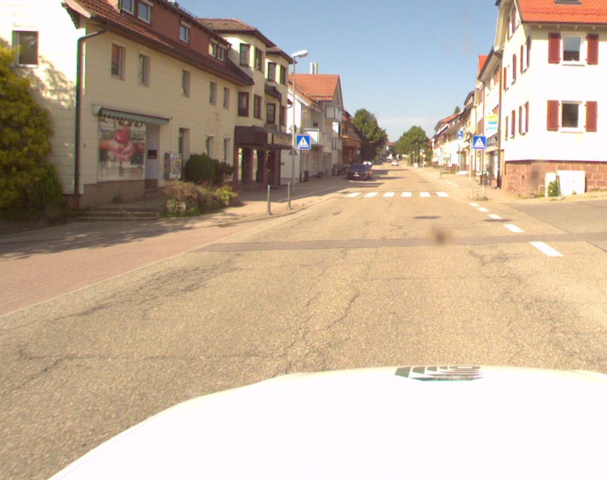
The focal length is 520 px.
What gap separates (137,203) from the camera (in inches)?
778

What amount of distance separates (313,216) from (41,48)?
39.3 feet

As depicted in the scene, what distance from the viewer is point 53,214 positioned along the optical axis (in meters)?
17.6

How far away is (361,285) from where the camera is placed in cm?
687

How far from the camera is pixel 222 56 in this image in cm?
2927

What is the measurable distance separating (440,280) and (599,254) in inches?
123

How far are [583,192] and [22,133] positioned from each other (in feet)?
64.2

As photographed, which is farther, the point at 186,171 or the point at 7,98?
the point at 186,171

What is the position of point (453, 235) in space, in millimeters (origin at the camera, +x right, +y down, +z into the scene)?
(3253, -57, 10959)

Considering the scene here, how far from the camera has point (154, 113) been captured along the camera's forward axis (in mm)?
21884

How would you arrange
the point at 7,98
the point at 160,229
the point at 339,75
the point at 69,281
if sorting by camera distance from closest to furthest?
the point at 69,281 → the point at 160,229 → the point at 7,98 → the point at 339,75

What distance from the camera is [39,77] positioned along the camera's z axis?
17.9 m

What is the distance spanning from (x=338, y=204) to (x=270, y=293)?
15700 mm

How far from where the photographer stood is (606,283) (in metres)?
5.93

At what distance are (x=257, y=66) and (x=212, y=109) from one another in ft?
20.0

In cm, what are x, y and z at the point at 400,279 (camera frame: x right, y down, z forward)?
(133, 53, 700)

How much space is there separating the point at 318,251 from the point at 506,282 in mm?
4064

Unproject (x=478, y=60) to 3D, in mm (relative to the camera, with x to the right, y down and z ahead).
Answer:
(15396, -15544, 42791)

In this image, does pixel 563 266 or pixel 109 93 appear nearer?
pixel 563 266

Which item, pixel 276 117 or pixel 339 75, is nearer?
pixel 276 117

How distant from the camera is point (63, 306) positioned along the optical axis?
675cm

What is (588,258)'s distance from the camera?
7.53 m

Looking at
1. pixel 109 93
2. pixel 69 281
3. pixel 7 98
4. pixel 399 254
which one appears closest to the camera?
pixel 69 281
